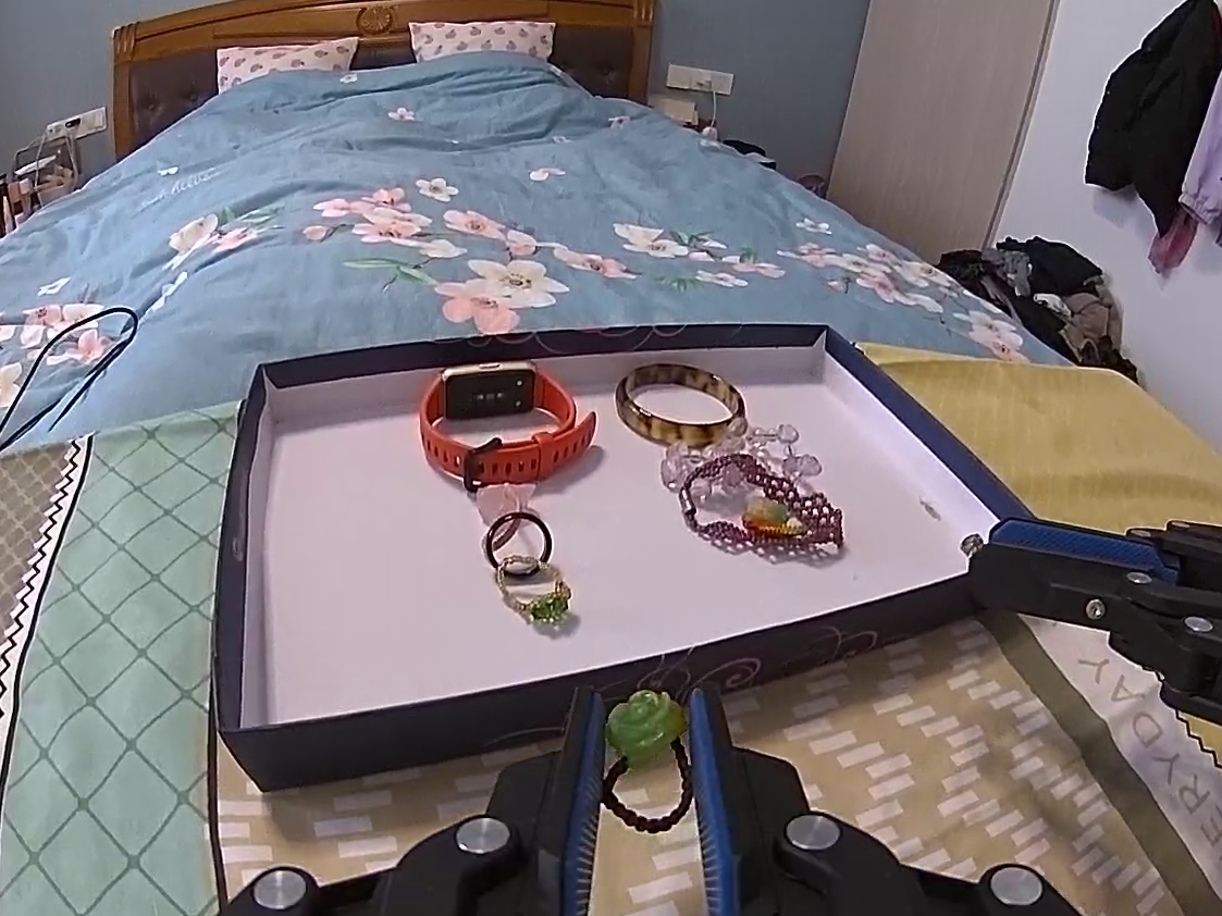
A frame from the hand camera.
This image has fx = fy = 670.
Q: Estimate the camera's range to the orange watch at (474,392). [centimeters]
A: 28.0
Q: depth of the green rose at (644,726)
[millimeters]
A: 126
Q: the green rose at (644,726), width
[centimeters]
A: 1.5
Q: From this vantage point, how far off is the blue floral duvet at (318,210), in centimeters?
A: 61.8
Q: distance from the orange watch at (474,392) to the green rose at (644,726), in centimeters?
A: 19.7
